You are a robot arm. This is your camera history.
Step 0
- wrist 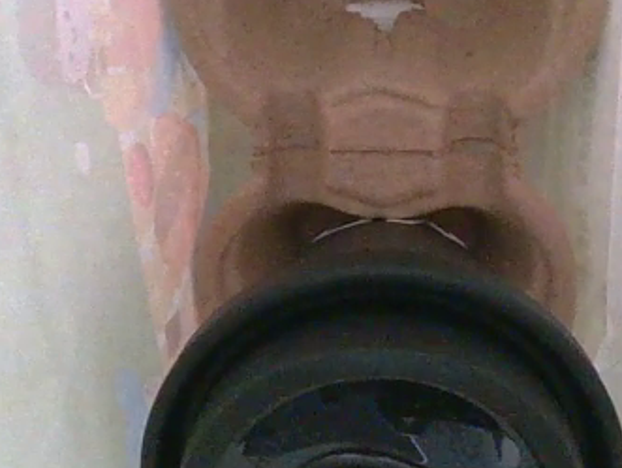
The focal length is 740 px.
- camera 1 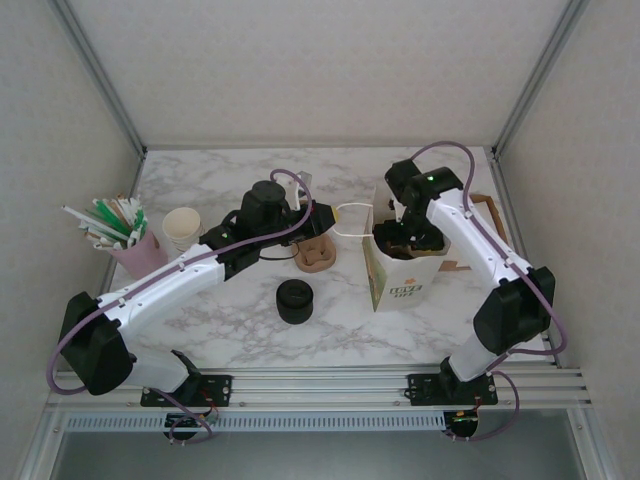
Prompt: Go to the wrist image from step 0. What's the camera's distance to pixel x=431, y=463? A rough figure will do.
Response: 12 centimetres.

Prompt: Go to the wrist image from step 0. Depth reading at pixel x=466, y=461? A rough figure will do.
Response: That's 12 centimetres.

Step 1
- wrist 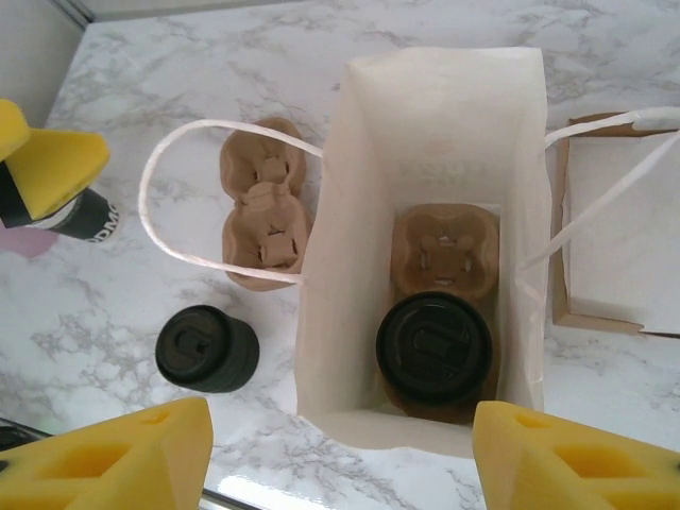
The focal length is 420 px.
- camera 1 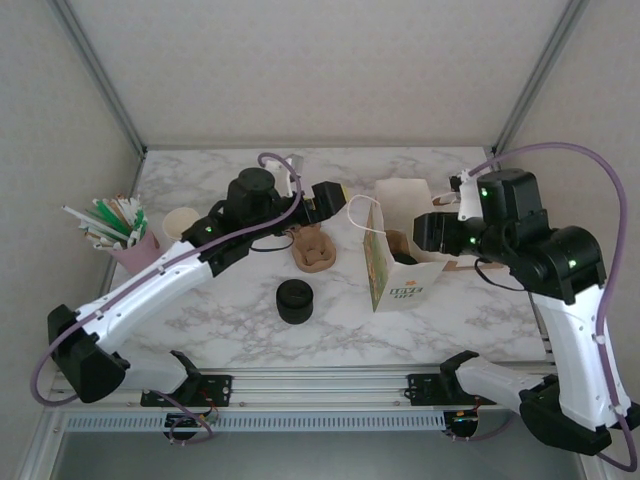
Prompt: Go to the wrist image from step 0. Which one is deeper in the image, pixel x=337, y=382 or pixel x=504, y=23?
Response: Pixel x=504, y=23 is more distant.

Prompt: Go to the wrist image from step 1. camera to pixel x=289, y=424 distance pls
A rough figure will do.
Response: Somewhere near 47 centimetres.

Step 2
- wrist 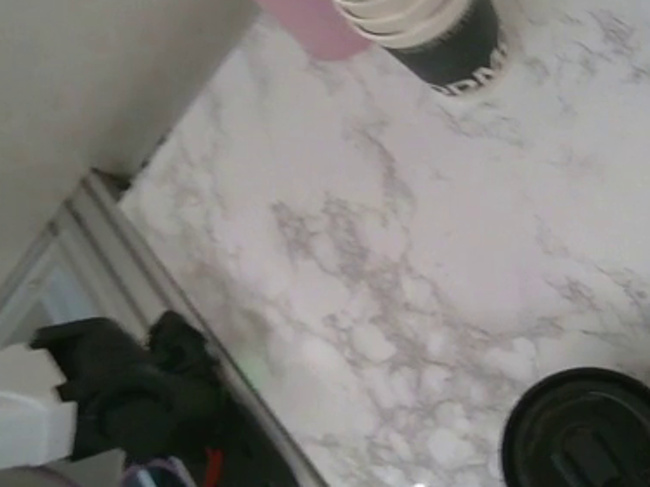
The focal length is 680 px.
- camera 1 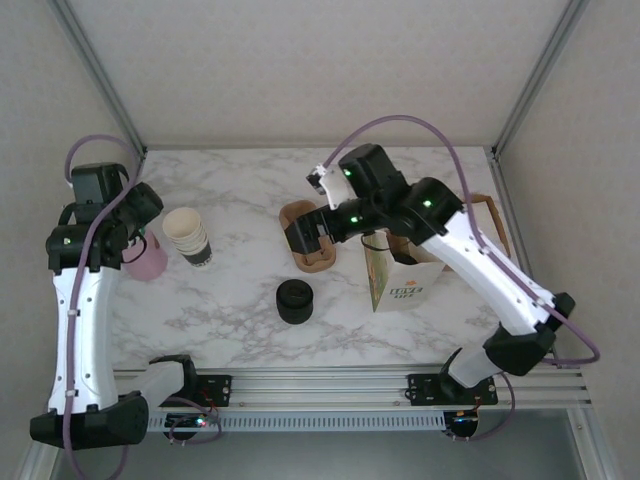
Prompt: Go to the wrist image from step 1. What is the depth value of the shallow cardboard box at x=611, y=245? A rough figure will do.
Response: Roughly 40 centimetres from the viewpoint.

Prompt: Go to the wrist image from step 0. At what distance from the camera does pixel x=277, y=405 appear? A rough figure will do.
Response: I'd estimate 12 centimetres.

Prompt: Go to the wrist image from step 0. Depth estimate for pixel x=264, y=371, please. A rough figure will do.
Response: Pixel x=264, y=371 sits about 12 centimetres away.

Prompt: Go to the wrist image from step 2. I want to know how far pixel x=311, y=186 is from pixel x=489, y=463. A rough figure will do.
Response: It's about 26 centimetres.

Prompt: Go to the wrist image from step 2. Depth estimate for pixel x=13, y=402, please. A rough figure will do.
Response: About 40 centimetres.

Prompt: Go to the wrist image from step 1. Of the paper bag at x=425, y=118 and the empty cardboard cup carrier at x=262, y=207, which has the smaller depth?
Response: The paper bag is closer.

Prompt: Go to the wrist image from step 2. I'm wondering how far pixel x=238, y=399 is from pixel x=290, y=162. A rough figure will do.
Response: Roughly 20 centimetres.

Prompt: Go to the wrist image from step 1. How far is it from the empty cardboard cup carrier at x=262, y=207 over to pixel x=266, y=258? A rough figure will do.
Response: It comes to 6 centimetres.

